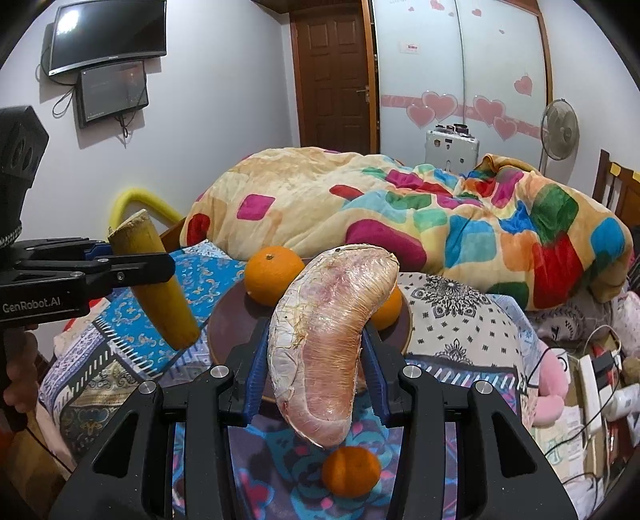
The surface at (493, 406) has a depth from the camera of 0.05 metres.
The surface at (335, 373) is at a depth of 0.10 metres.
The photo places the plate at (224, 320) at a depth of 0.24 metres.
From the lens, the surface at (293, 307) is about 0.11 metres away.
